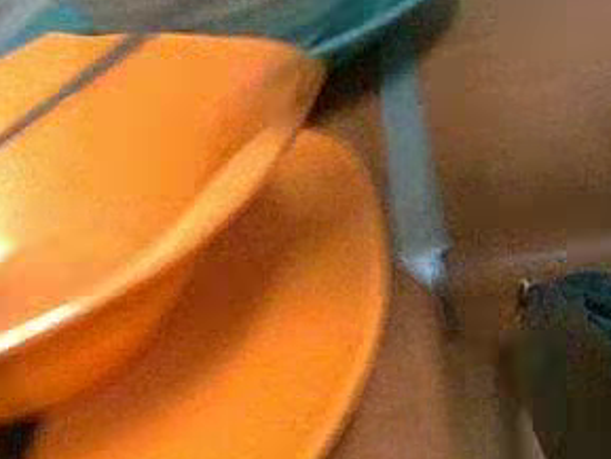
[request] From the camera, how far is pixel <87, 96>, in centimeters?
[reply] ~29.1 centimeters.
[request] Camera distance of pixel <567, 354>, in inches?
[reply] ~3.7 inches.
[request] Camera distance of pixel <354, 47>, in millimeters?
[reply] ~332 millimeters.
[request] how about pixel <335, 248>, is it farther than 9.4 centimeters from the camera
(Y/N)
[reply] Y.
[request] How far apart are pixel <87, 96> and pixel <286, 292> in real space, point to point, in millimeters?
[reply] ~114 millimeters.
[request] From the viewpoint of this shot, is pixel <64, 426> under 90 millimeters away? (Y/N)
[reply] N.
